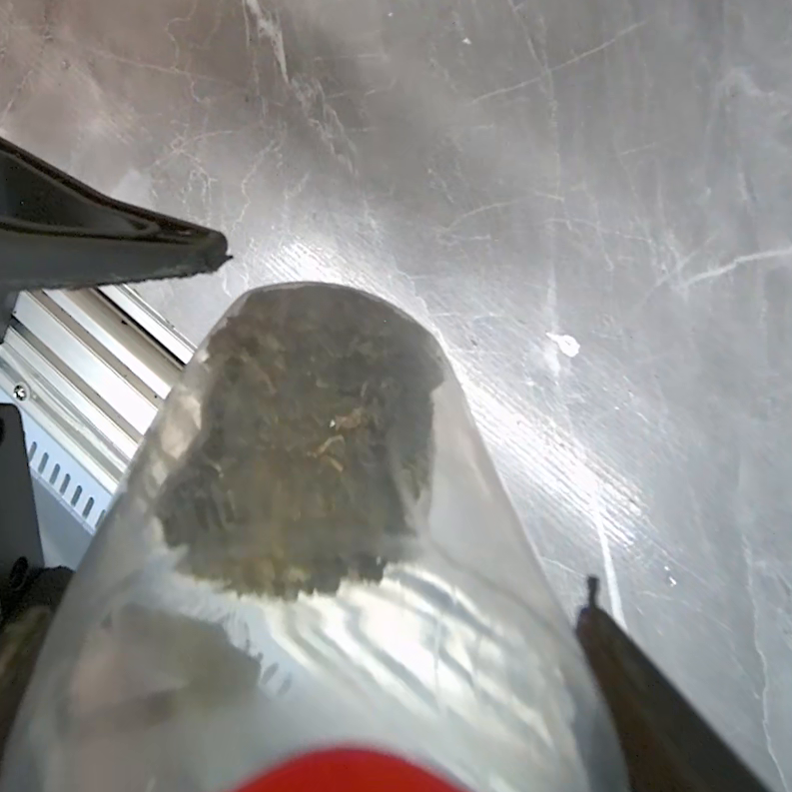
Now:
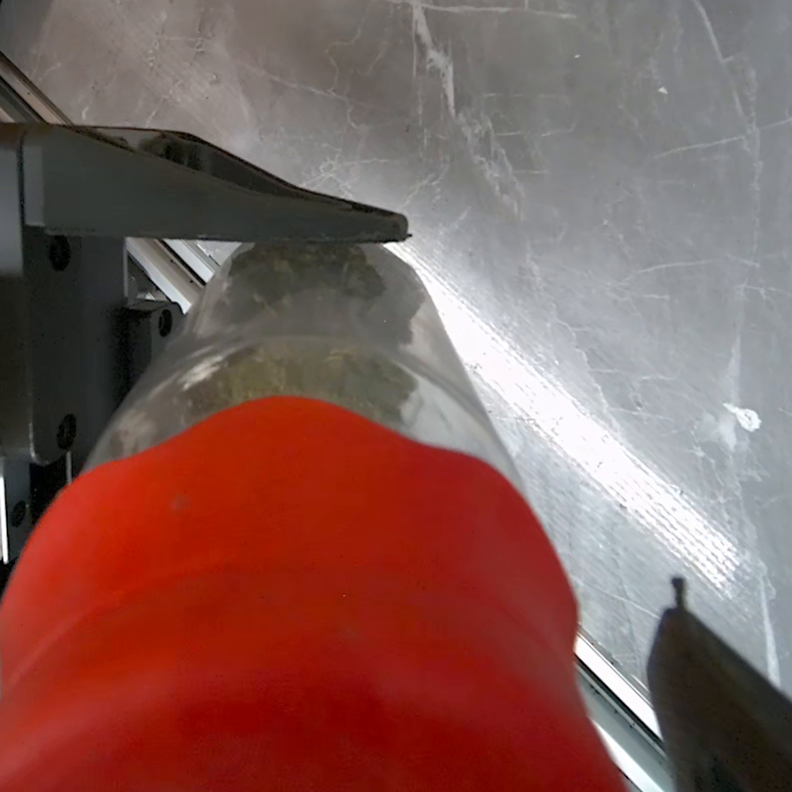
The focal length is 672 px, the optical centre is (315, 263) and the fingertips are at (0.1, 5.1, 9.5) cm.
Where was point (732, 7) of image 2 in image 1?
out of view
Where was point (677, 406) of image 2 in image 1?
[507, 341]
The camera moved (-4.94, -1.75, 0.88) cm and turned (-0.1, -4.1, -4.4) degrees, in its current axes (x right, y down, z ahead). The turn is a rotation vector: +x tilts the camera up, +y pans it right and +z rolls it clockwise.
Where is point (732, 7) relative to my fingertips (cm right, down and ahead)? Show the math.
In image 1: out of view, so can't triangulate
Depth by eye ≈ 25.6 cm
Right of the camera ≈ 15.9 cm
Down from the camera ≈ -9.1 cm
From the fingertips = (right, down, depth) - fingertips = (15.9, -9.1, 25.6) - (0.1, 5.1, 9.5) = (15.8, -14.2, 16.1) cm
Between the fingers? no
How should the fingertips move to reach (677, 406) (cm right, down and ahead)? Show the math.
In image 1: (507, 341)
Lens distortion: small
With the camera's turn undone = (507, 341) rotated by (0.1, 4.1, 4.4) degrees = (553, 358)
Disparity in x = 553 - 677 = -124 px
Pixels from centre = 553 - 315 = 238 px
Depth = (focal length * move right - pixels from centre * move ahead) / disparity = (672 * (-4.94) - 238 * 0.88) / (-124) = (-3319.68 - 209.44) / (-124) = -3529.12 / (-124) = 28.5 cm
Right of the camera ≈ 15.4 cm
Down from the camera ≈ 5.7 cm
From the fingertips = (right, down, depth) - fingertips = (15.4, 5.7, 28.5) - (0.1, 5.1, 9.5) = (15.3, 0.6, 19.0) cm
Between the fingers? no
